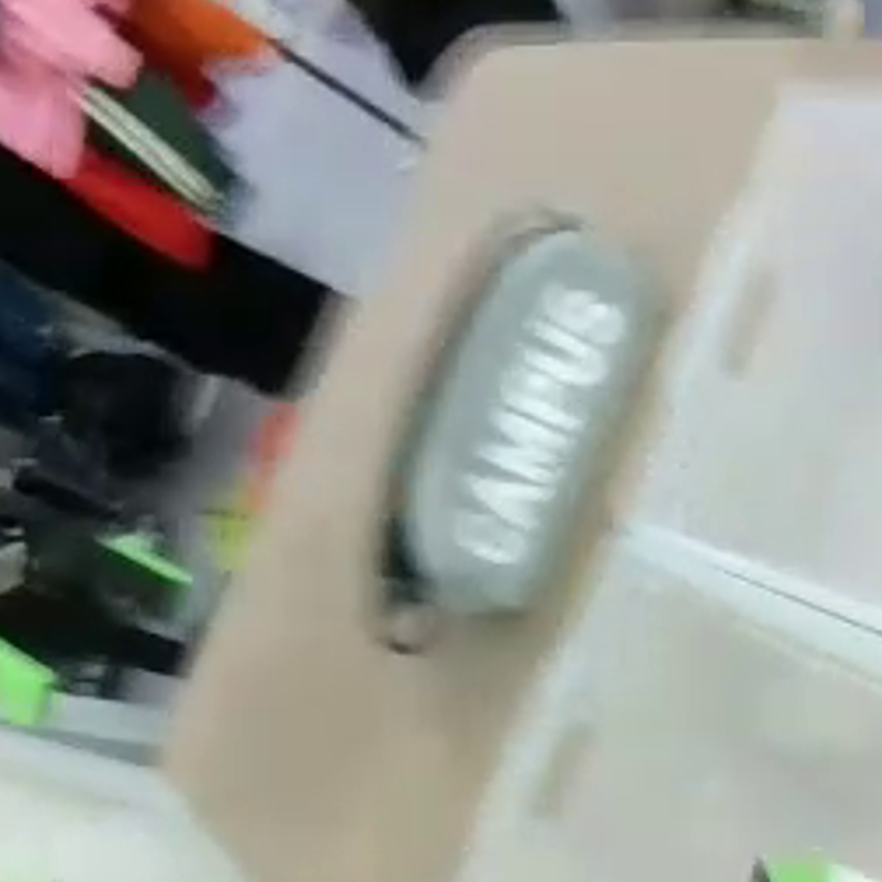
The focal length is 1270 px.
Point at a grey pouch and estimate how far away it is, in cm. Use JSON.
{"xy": [540, 365], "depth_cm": 65.0}
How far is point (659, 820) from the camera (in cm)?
55.4
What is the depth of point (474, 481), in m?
0.65
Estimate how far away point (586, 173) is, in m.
0.74
